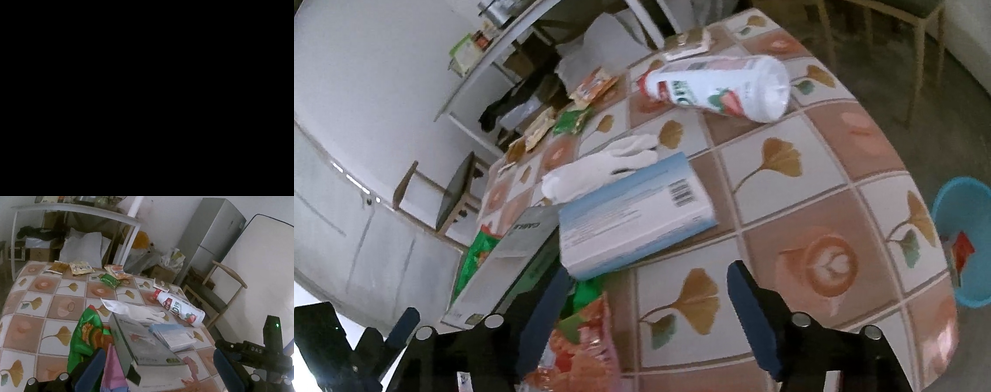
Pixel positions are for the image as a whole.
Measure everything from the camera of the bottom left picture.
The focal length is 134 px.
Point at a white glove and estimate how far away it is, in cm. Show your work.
Position in the image: (134, 310)
Opposite edges: (104, 306), (164, 319)
Span in the image = √((164 - 104)² + (319 - 306)²) = 61 px
True span ≈ 18.4 cm
Depth = focal length × true span / span in the image = 134 × 18.4 / 61 = 40.4 cm
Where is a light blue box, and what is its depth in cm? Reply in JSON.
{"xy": [173, 336], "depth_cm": 31.0}
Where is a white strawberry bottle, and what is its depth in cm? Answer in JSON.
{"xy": [179, 310], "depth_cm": 45.0}
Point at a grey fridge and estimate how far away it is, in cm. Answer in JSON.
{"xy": [210, 236], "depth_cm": 153.6}
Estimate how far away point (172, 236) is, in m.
2.016
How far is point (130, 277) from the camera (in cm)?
54.1
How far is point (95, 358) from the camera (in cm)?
8.8
